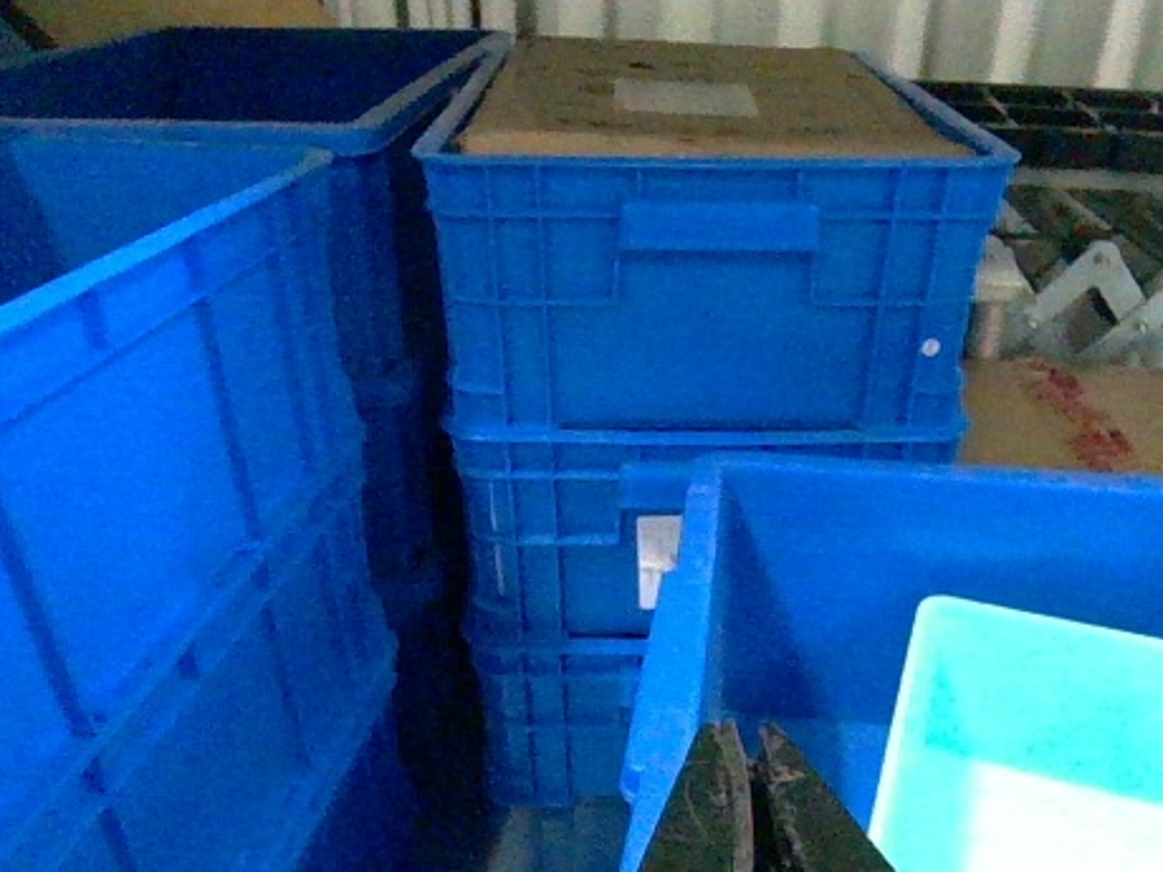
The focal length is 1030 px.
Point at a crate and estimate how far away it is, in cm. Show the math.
Location: (620, 291)
Edge pixels: (440, 245), (976, 262)
Size in pixels = √((976 - 440)² + (262 - 245)²) = 536 px
Actual size ≈ 29.6 cm
Depth = focal length × actual size / size in pixels = 1030 × 29.6 / 536 = 56.9 cm
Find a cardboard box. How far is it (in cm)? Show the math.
Location: (570, 94)
Edge pixels: (486, 97), (898, 97)
Size in pixels = 898 - 486 = 412 px
Actual size ≈ 28.4 cm
Depth = focal length × actual size / size in pixels = 1030 × 28.4 / 412 = 71.0 cm
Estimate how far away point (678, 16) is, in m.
1.462
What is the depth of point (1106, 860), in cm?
51.8
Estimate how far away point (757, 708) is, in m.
0.611
